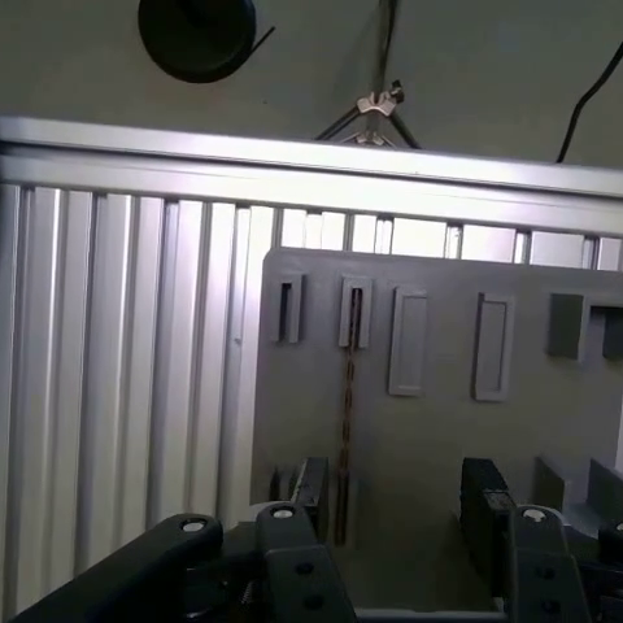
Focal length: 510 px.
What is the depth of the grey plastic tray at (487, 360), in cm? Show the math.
Real size ~ 20.5 cm
Opposite edges: (254, 422), (615, 447)
Size in pixels = sqrt((615 - 254)**2 + (447 - 422)**2) = 362 px
Distance from the camera = focal length * real size / size in pixels = 510 * 20.5 / 362 = 28.9 cm
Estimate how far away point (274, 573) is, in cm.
8.7
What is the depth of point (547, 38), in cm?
105.2
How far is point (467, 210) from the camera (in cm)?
28.7
